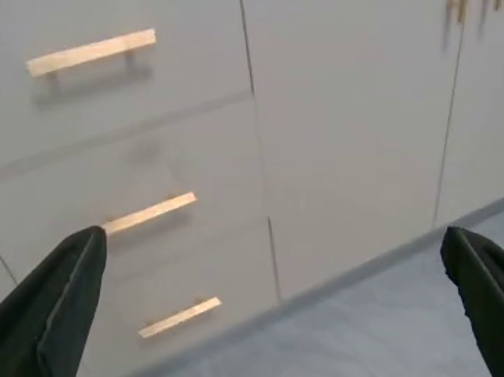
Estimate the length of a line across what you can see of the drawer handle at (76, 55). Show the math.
Real span: about 14.6 cm
Opposite edges: (29, 69), (154, 34)
Span in pixels = sqrt((154 - 29)^2 + (69 - 34)^2) = 130 px
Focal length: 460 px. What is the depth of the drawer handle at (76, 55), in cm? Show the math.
Depth = focal length * real span / span in pixels = 460 * 14.6 / 130 = 51.7 cm
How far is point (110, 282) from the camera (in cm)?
70.3
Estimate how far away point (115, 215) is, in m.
0.64
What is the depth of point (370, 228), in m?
0.94
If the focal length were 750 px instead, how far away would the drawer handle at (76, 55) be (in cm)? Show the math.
Depth = focal length * real span / span in pixels = 750 * 14.6 / 130 = 84.2 cm
